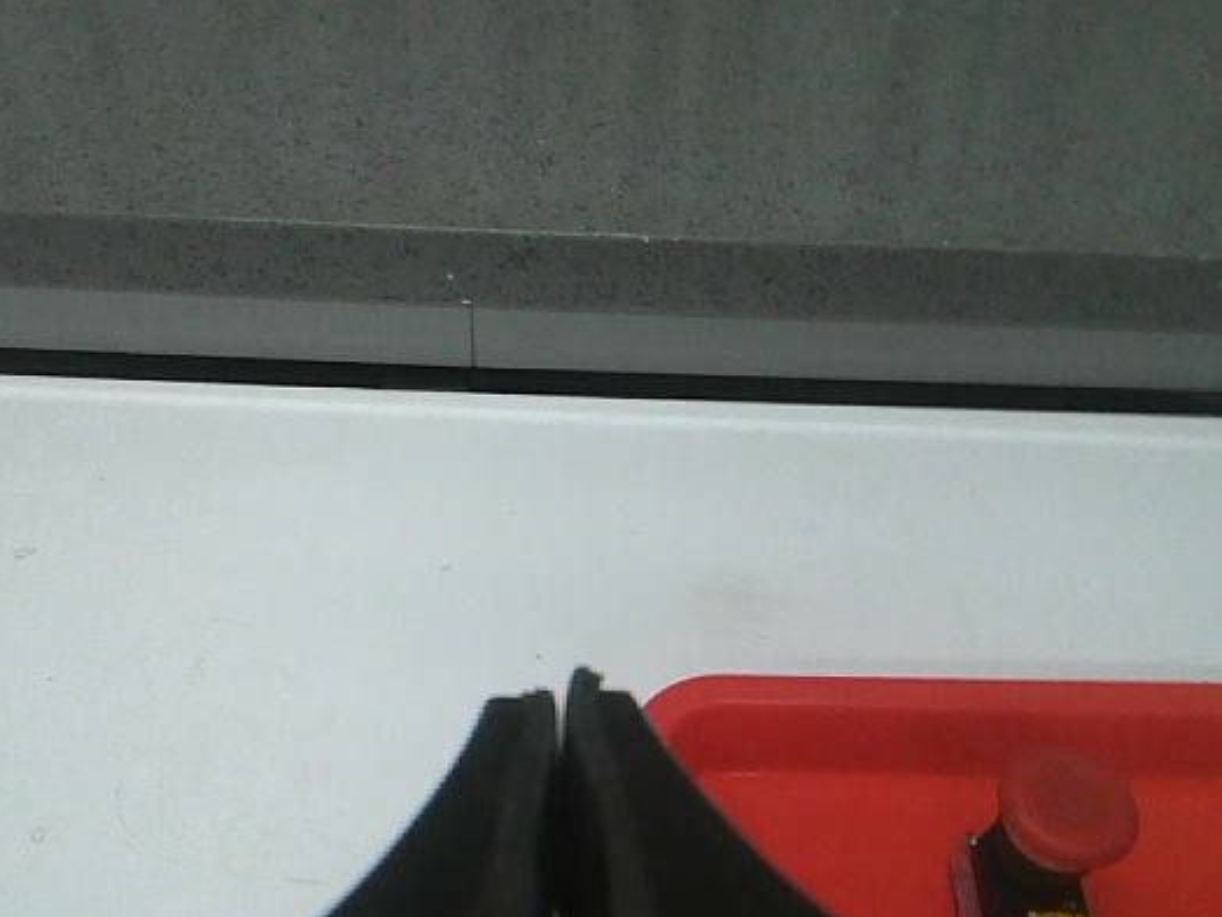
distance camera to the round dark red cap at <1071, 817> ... 13 inches
